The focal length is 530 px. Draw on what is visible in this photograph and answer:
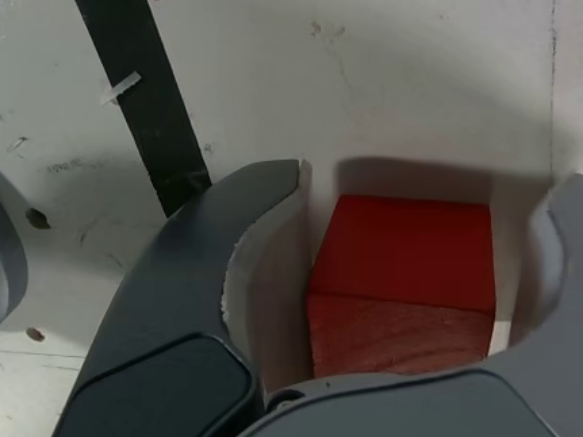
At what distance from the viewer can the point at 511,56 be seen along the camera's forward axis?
0.115 metres

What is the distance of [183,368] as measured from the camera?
7.0 cm

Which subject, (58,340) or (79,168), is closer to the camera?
(79,168)

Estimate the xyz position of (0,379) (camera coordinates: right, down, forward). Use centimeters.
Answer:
(-14.4, 8.0, 26.4)

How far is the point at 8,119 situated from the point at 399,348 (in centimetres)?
13.6

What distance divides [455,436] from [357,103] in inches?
3.62

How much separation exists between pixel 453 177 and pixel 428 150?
0.034 feet

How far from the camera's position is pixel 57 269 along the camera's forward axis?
20.2 centimetres

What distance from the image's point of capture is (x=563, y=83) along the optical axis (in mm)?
116

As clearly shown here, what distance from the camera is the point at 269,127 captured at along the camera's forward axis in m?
0.142

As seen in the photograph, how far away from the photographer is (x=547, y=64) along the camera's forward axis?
0.114 metres

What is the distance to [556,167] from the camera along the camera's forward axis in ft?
0.416

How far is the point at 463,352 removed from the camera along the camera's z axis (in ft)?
0.361

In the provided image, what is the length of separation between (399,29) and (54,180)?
12.1 centimetres

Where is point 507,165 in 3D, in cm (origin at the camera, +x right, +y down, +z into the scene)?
(5.4, -1.3, 13.0)

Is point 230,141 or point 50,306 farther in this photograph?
point 50,306

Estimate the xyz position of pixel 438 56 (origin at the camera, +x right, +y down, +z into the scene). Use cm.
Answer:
(3.4, -3.7, 12.0)

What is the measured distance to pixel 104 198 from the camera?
0.173 meters

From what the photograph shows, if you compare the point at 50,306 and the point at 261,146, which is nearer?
the point at 261,146

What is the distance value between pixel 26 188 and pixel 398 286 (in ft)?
0.440

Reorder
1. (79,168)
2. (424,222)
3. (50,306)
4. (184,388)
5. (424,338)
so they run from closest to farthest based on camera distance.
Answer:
(184,388) → (424,338) → (424,222) → (79,168) → (50,306)

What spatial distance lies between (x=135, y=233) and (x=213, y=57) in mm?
72

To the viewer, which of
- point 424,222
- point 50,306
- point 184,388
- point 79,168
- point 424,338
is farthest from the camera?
point 50,306
